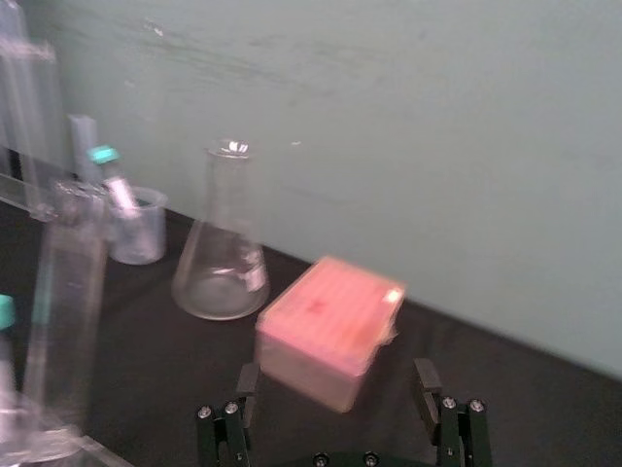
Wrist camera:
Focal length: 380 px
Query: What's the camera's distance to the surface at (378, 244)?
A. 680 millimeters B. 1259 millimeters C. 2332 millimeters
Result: A.
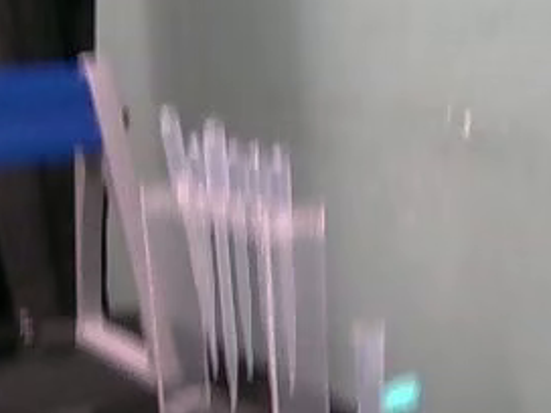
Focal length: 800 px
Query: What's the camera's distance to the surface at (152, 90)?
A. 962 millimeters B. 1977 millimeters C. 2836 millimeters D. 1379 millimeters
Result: D.
